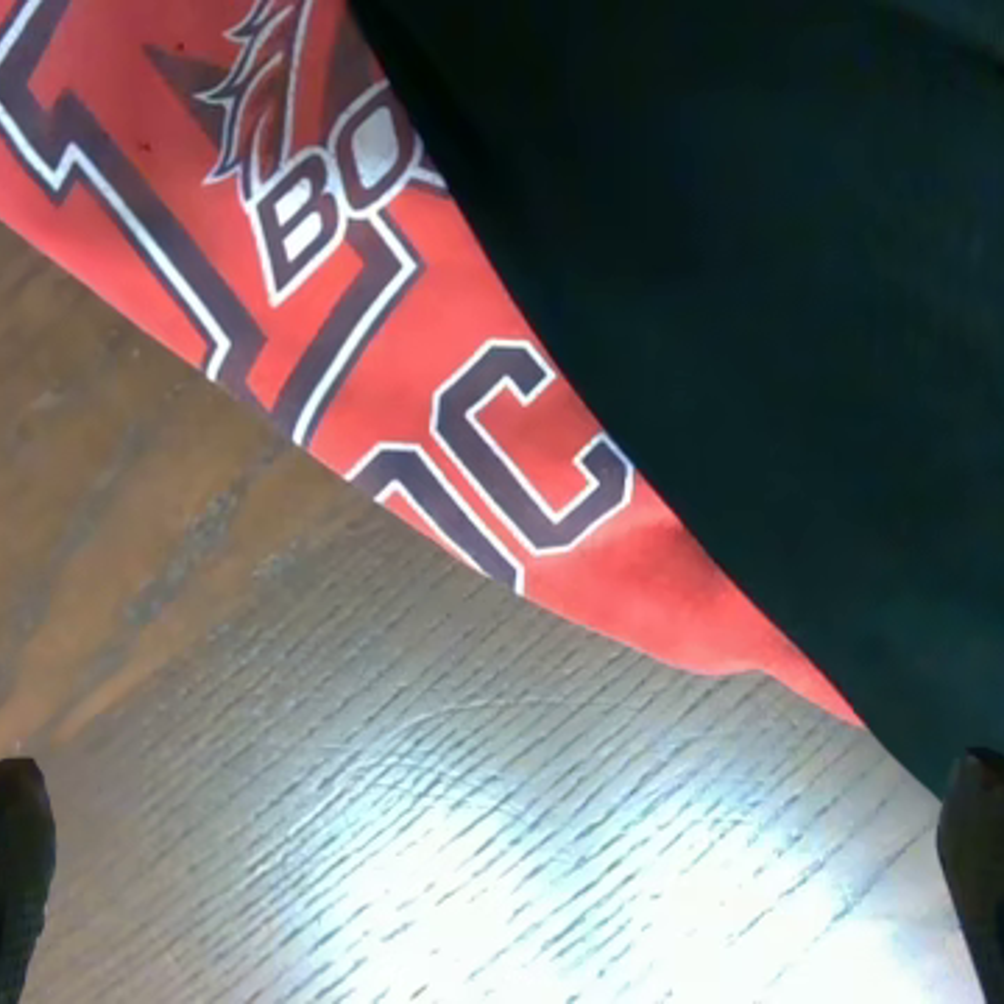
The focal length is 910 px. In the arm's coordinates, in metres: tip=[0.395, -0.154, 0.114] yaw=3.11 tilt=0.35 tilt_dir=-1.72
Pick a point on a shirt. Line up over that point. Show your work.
Shirt: at (355, 308)
Where the gripper would land: (467, 601)
Gap right in the picture ≈ -0.026 m
Gap up in the picture ≈ 0.068 m
Picture right, in the arm's axes = (cos(yaw), sin(yaw)) = (cos(3.11), sin(3.11)) = (-1.000, 0.032)
Picture up, in the arm's axes = (-sin(yaw), cos(yaw)) = (-0.032, -1.000)
Move = gap right * picture right + gap up * picture up = -0.026 * (-1.000, 0.032) + 0.068 * (-0.032, -1.000) = (0.024, -0.069) m
New position = tip + move = (0.395, -0.154) + (0.024, -0.069) = (0.419, -0.223) m
Distance to move = sqrt(0.024^2 + (-0.069)^2) = 0.073 m
Already lined up (within 0.02 m)? 0.073 >= 0.02, so no
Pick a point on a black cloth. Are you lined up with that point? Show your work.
Black cloth: at (944, 308)
Where the gripper would land: (467, 601)
Gap right in the picture ≈ 0.105 m
Gap up in the picture ≈ 0.069 m
Picture right, in the arm's axes = (cos(yaw), sin(yaw)) = (cos(3.11), sin(3.11)) = (-1.000, 0.032)
Picture up, in the arm's axes = (-sin(yaw), cos(yaw)) = (-0.032, -1.000)
Move = gap right * picture right + gap up * picture up = 0.105 * (-1.000, 0.032) + 0.069 * (-0.032, -1.000) = (-0.107, -0.066) m
New position = tip + move = (0.395, -0.154) + (-0.107, -0.066) = (0.288, -0.220) m
Distance to move = sqrt((-0.107)^2 + (-0.066)^2) = 0.126 m
Lined up (within 0.02 m)? 0.126 >= 0.02, so no
